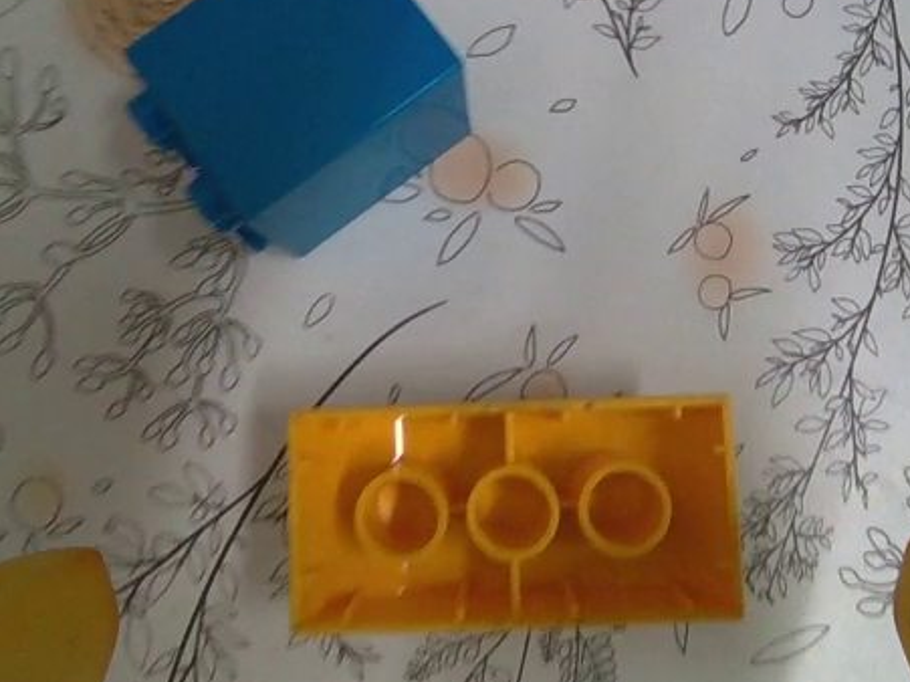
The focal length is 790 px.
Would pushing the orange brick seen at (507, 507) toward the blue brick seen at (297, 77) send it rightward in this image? no
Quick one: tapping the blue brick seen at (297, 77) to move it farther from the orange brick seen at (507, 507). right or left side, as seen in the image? right
